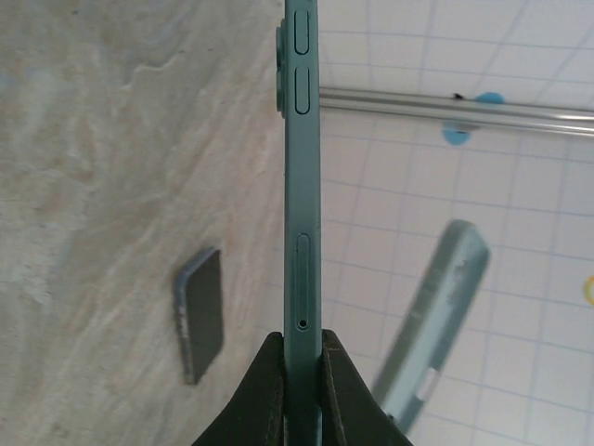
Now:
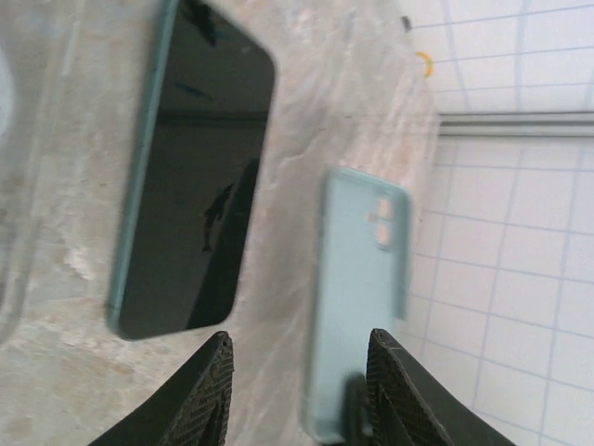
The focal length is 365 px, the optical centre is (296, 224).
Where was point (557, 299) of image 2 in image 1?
[394, 248]
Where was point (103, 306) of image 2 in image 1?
out of view
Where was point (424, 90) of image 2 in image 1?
hidden
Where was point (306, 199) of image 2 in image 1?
[164, 113]
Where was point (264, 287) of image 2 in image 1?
[115, 185]
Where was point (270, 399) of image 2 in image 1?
[122, 302]
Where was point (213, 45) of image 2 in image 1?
out of view
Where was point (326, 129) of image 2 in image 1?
[186, 53]
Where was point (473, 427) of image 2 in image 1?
on the gripper
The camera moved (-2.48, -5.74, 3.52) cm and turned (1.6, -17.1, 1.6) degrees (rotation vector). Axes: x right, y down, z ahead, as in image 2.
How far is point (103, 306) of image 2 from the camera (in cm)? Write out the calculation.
Same point in image 1: out of view, so can't triangulate
Estimated depth ≈ 14.5 cm
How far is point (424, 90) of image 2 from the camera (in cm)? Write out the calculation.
Same point in image 1: hidden, so can't triangulate
Estimated depth ≈ 48.2 cm
